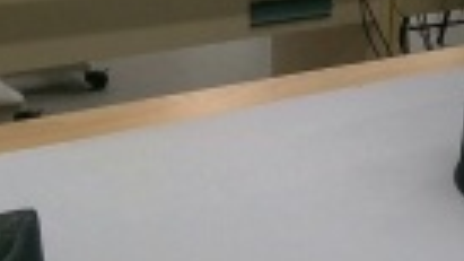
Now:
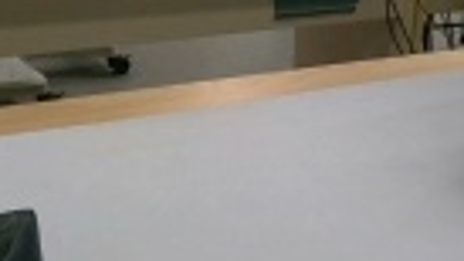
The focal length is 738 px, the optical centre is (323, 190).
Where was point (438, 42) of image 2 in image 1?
[415, 43]
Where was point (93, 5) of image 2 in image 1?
[67, 21]
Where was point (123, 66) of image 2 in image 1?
[101, 80]
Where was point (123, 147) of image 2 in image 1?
[97, 164]
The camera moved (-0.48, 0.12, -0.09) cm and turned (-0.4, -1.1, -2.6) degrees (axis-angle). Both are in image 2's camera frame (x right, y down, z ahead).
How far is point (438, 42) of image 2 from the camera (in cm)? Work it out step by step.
Same point in image 1: (415, 43)
Lens distortion: small
Corrected for the turn = (415, 43) rotated by (0.4, 1.1, 2.6) degrees = (436, 42)
Shift in x = 436 − 438 = -2 px, too small to triangulate
Depth by eye ≈ 186.3 cm
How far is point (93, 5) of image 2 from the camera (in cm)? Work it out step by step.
Same point in image 1: (67, 21)
Lens distortion: small
Corrected for the turn = (67, 21) rotated by (0.4, 1.1, 2.6) degrees = (90, 6)
Shift in x = 90 − 93 = -3 px, too small to triangulate
Depth by eye ≈ 143.3 cm
